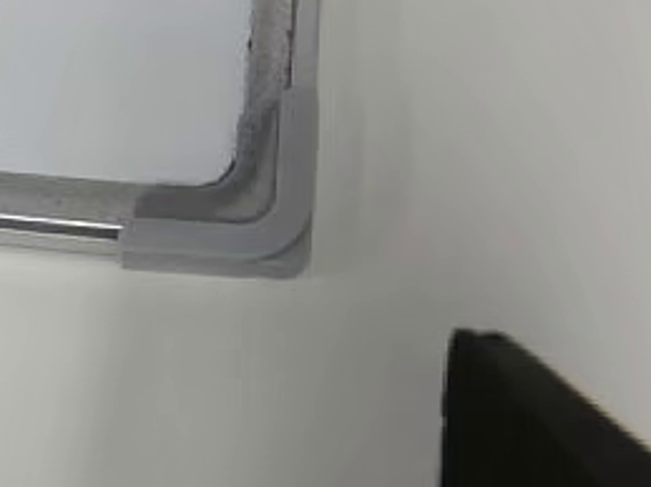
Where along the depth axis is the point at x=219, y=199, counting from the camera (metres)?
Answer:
About 0.306m from the camera.
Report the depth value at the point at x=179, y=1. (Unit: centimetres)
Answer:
Somewhere near 33.0cm.
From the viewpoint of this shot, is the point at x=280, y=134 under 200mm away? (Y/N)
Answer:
N.
